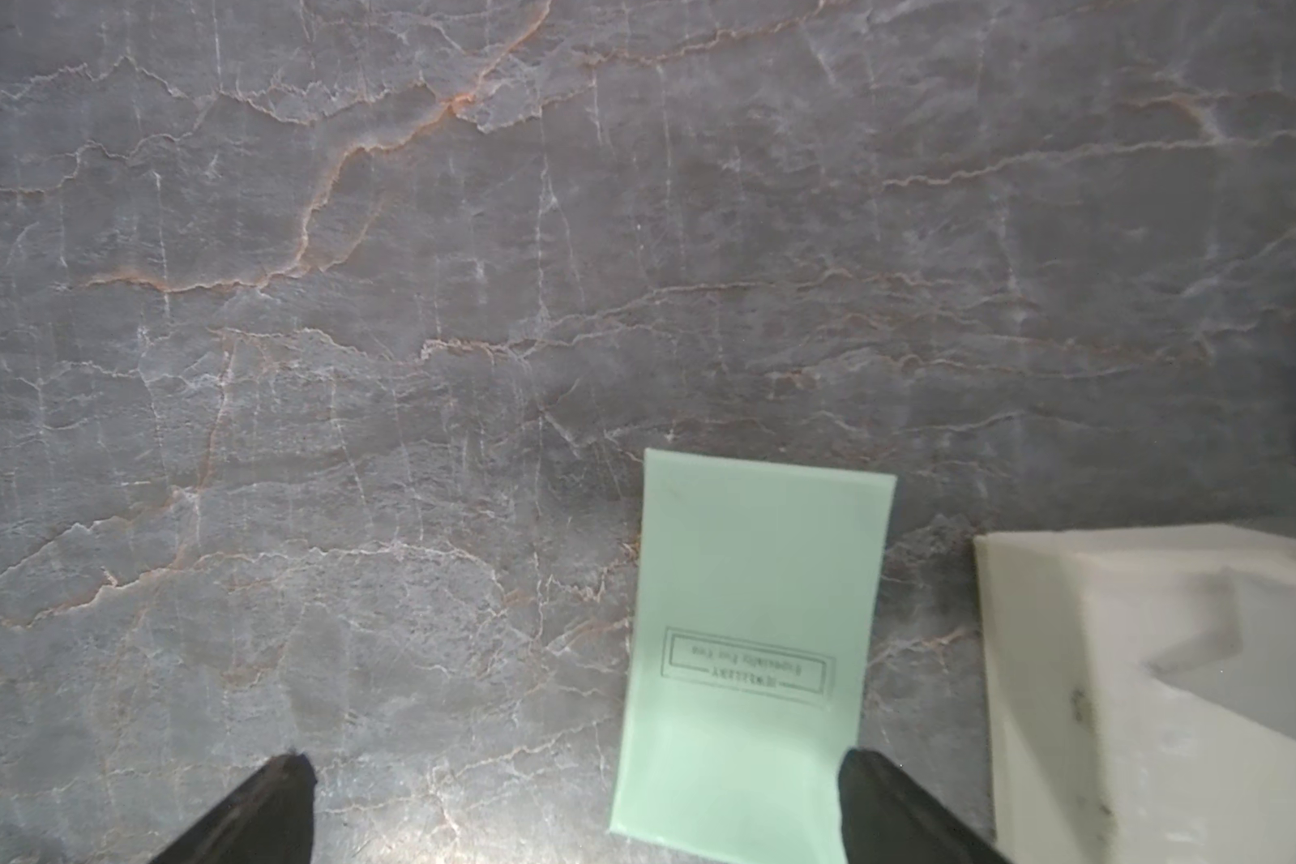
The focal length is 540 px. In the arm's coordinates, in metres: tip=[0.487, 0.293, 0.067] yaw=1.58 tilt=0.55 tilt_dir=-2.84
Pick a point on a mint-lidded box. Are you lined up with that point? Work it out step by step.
Mint-lidded box: pixel (750, 661)
Going straight down, the gripper lands at: (617, 683)
Offset right in the picture ≈ 0.031 m
Offset up in the picture ≈ 0.015 m
Picture right, in the arm's axes = (cos(yaw), sin(yaw)) = (cos(1.58), sin(1.58)) = (-0.009, 1.000)
Picture up, in the arm's axes = (-sin(yaw), cos(yaw)) = (-1.000, -0.009)
Move = offset right · picture right + offset up · picture up = 0.031 · (-0.009, 1.000) + 0.015 · (-1.000, -0.009) = (-0.015, 0.031) m
Target = tip + move = (0.487, 0.293) + (-0.015, 0.031) = (0.472, 0.324) m
Distance to move = √((-0.015)² + 0.031²) = 0.034 m
Lined up (within 0.02 m)? 0.034 ≥ 0.02, so no
